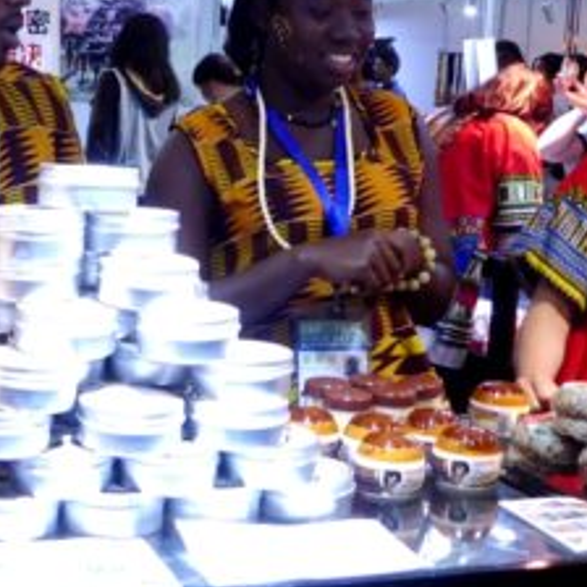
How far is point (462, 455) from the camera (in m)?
0.919
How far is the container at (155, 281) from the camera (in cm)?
83.5
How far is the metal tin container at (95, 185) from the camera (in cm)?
85.5
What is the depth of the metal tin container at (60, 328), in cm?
80.6
